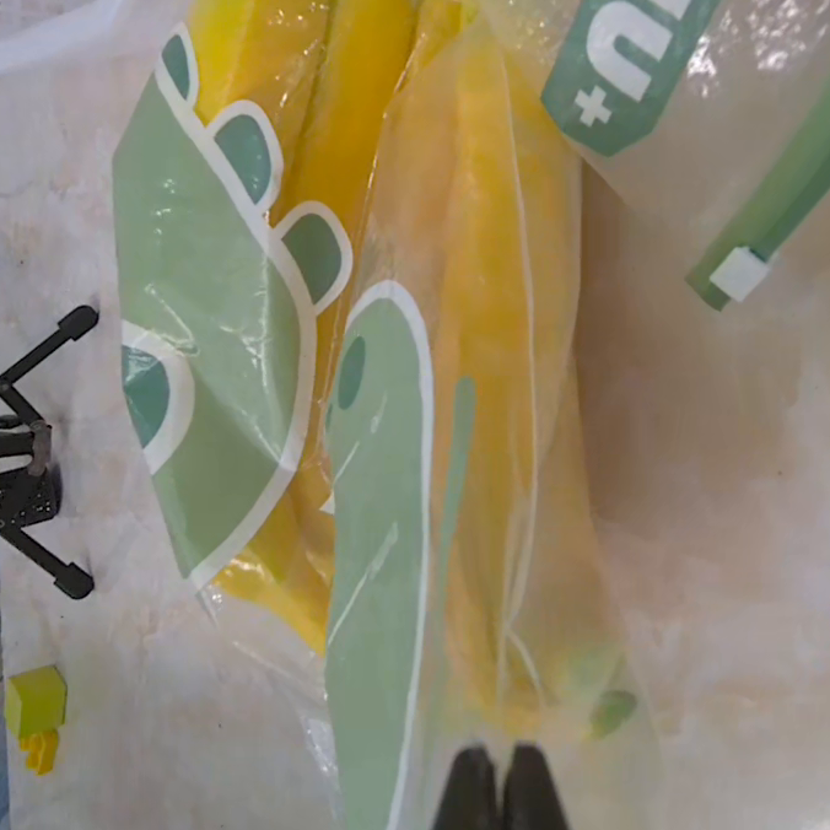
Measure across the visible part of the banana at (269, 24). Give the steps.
Physical size ~ 3.6 cm
Opposite edges: (193, 5), (322, 37)
Apparent size = sqrt((322 - 193)**2 + (37 - 5)**2) = 133 px
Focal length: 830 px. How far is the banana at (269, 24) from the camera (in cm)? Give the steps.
Depth = focal length * physical size / apparent size = 830 * 3.6 / 133 = 22.5 cm
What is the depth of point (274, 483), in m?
0.228
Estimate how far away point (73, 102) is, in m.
0.554
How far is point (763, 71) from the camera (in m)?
0.160
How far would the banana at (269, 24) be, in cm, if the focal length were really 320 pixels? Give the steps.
Depth = focal length * physical size / apparent size = 320 * 3.6 / 133 = 8.7 cm
